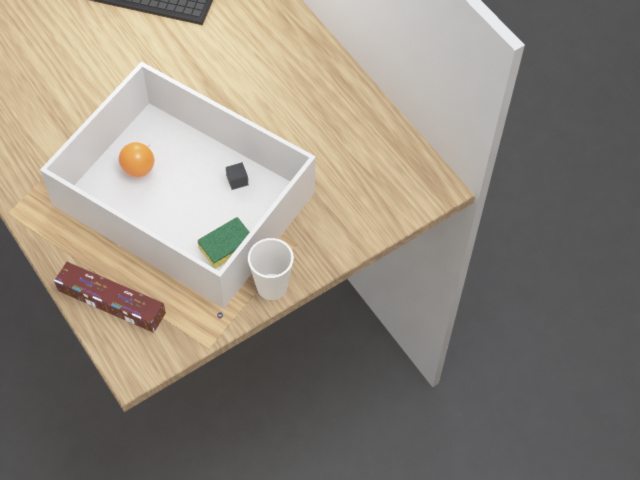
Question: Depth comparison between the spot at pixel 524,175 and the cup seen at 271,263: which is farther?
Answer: the spot at pixel 524,175

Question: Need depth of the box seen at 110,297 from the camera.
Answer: 6.7 feet

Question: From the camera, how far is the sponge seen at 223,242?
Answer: 6.9 feet

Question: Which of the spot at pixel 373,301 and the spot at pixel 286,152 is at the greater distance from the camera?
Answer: the spot at pixel 373,301

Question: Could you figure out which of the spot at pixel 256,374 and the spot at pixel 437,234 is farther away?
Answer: the spot at pixel 256,374

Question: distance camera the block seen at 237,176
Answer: 7.1 feet

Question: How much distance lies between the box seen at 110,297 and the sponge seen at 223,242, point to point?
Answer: 0.8 feet

